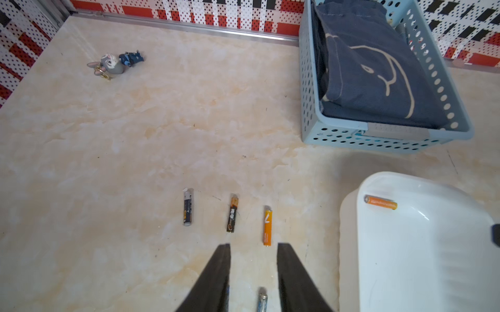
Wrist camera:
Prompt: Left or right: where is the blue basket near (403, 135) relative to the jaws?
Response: Right

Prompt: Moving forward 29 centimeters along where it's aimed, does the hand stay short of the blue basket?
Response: Nope

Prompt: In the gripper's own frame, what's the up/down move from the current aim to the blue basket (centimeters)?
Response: Up 0.7 centimeters

